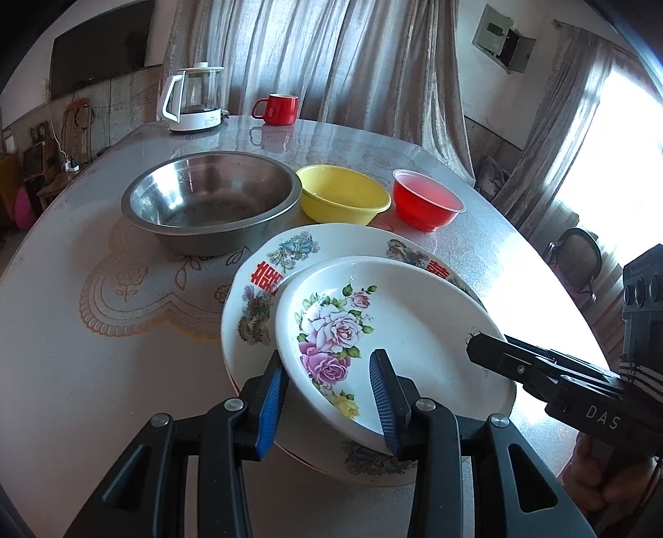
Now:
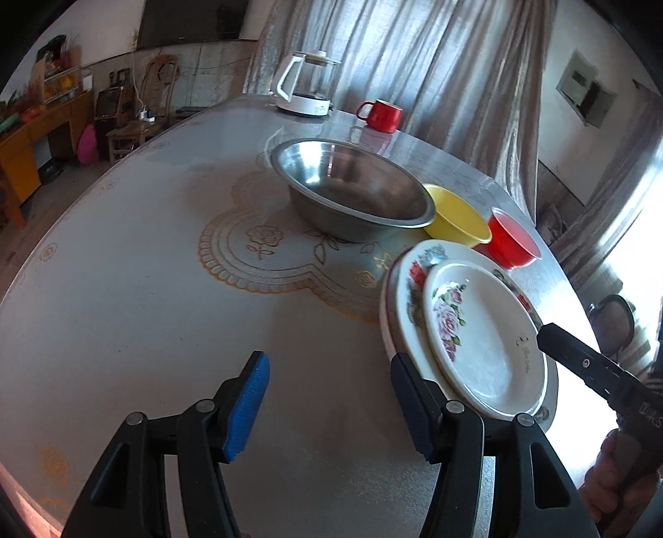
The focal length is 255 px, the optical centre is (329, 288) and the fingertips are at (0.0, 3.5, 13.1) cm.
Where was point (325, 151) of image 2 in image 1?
[181, 169]
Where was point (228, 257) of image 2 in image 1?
[100, 307]
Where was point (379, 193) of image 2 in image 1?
[245, 192]
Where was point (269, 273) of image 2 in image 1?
[132, 314]
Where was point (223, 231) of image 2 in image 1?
[98, 281]
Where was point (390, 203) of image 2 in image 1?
[259, 199]
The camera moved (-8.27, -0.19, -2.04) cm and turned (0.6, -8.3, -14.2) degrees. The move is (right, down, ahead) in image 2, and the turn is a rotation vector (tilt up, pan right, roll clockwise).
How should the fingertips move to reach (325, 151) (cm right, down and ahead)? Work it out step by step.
In image 1: (181, 169)
Lens distortion: too large to triangulate
Depth by eye: about 26.1 cm
Right of the camera: about -0.4 cm
Down from the camera: about -15.6 cm
Offset = (right, down, depth) - fingertips = (-0.4, -15.6, 26.1) - (0.0, 3.5, 13.1) = (-0.4, -19.1, 13.0) cm
Between the fingers? no
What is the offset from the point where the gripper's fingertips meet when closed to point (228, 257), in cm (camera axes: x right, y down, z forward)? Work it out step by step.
In image 1: (100, 307)
Lens distortion: too large to triangulate
Depth by eye: about 19.2 cm
Right of the camera: about -8.1 cm
Down from the camera: about -2.5 cm
Offset = (right, down, depth) - fingertips = (-8.1, -2.5, 19.2) - (0.0, 3.5, 13.1) = (-8.1, -6.0, 6.1) cm
Between the fingers? no
